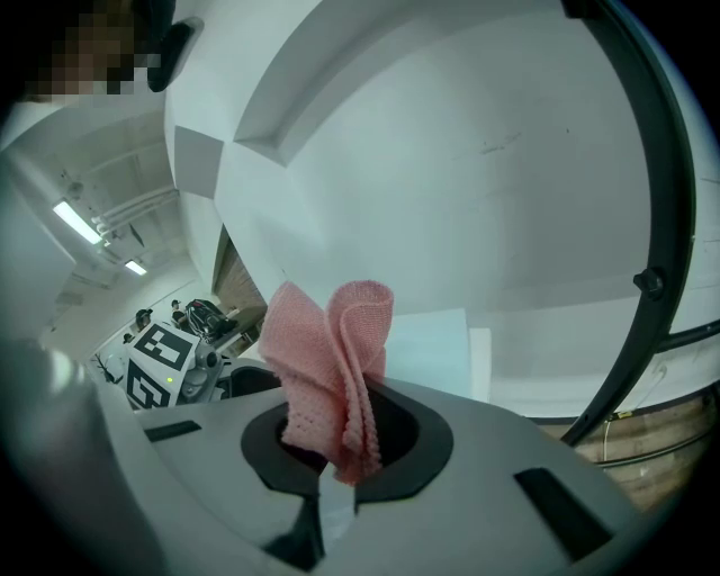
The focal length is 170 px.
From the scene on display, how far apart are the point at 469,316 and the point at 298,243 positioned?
1.959 feet

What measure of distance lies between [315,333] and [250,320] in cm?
146.5

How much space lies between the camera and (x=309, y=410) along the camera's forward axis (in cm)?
7.1

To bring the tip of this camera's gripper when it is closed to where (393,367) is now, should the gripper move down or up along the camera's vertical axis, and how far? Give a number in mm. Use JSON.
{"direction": "down", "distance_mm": 58}

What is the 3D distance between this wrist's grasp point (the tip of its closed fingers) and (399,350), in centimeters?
16.5

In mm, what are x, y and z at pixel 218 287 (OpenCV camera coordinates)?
(-2783, -43, 2830)

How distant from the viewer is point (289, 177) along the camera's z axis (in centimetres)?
54.4

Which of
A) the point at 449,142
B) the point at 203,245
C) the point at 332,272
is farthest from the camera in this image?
the point at 203,245

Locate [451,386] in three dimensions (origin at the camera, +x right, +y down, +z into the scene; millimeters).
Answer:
(100, 104, 154)

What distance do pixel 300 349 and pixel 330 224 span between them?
0.54 metres

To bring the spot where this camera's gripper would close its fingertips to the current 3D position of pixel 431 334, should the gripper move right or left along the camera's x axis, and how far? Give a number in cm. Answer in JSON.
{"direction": "right", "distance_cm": 11.7}

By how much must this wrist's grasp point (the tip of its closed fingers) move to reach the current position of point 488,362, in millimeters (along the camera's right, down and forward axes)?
(188, 49, 85)

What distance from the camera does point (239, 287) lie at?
1.82m

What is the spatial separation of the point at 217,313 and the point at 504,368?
2018 mm

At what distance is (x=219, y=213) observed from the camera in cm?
65.7

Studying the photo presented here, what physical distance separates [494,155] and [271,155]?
0.69m

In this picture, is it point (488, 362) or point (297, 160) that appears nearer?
point (488, 362)

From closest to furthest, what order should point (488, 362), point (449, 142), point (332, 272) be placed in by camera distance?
point (488, 362), point (449, 142), point (332, 272)

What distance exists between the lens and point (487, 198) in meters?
0.28

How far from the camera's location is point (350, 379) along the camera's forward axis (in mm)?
87

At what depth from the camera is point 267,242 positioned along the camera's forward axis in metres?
0.49

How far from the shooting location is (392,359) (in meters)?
0.24

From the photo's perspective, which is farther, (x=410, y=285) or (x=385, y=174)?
(x=410, y=285)

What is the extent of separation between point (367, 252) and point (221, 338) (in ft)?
4.59

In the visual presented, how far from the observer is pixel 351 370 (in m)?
0.09

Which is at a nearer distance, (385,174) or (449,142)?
(449,142)

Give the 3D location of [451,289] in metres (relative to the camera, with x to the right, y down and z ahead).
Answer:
(0.256, 0.000, 0.433)
